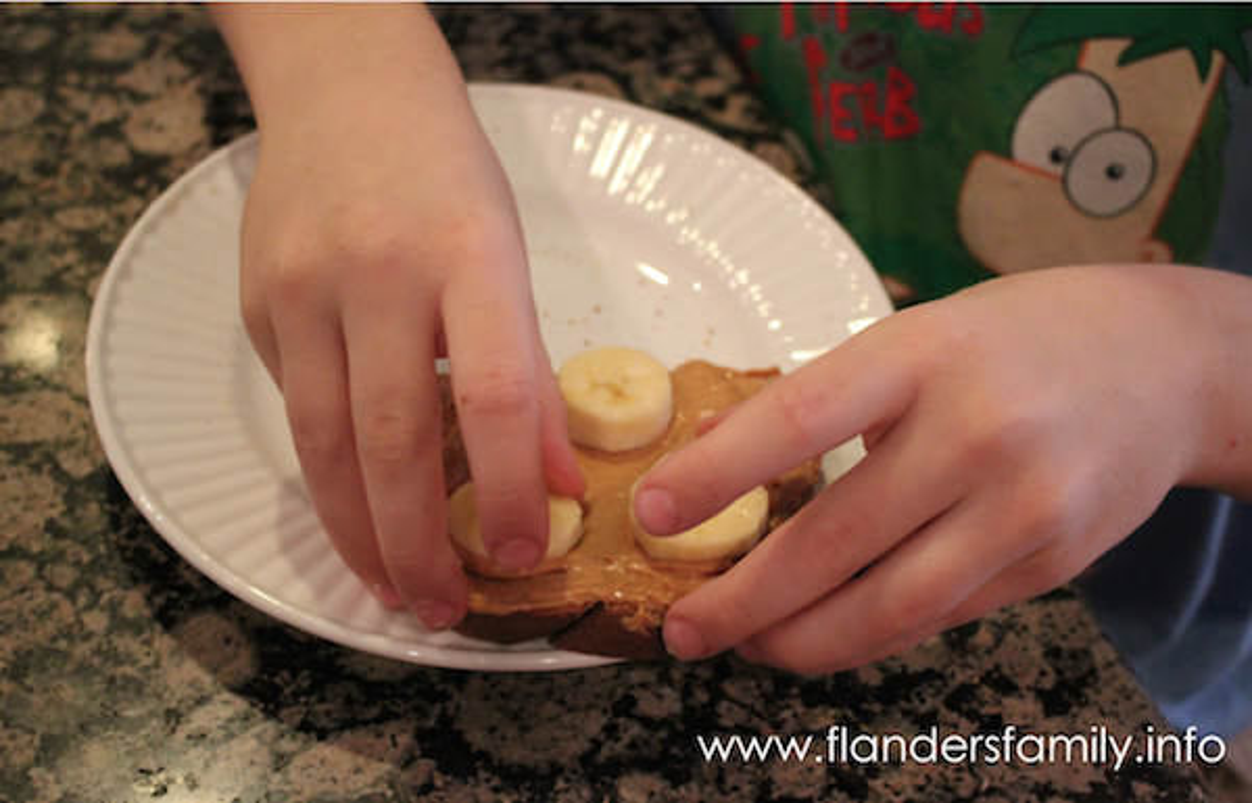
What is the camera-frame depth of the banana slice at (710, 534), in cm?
43.3
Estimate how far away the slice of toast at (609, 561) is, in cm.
42.6
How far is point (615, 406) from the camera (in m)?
0.461
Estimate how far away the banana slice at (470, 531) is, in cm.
43.1
